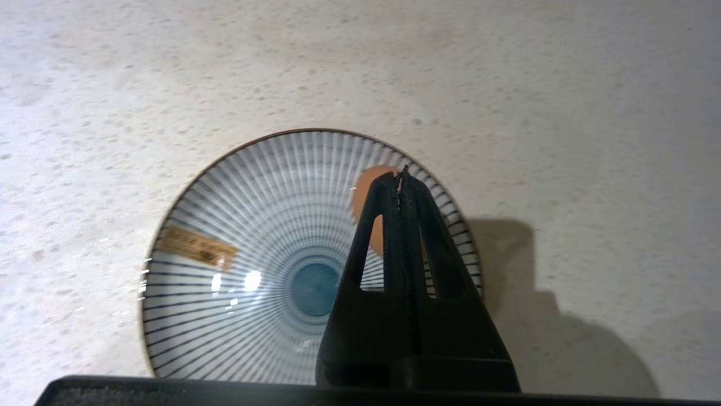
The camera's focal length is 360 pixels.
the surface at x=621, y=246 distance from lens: 0.25m
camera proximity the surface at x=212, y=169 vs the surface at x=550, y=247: the surface at x=212, y=169
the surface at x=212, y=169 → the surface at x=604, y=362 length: 0.27m
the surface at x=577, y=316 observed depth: 0.24m
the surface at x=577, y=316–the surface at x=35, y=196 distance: 0.35m
